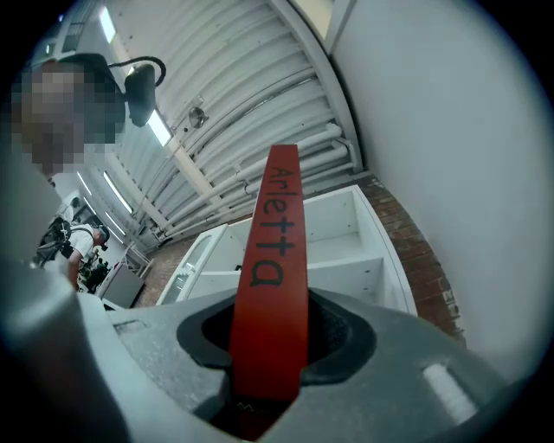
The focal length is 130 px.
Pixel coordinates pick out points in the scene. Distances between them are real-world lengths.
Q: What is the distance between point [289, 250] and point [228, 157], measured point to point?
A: A straight line from point [289, 250] to point [228, 157] would be 1.84 m long.
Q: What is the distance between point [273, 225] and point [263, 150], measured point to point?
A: A straight line from point [273, 225] to point [263, 150] would be 1.59 m long.
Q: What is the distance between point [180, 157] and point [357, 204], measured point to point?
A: A straight line from point [180, 157] to point [357, 204] would be 2.11 m long.
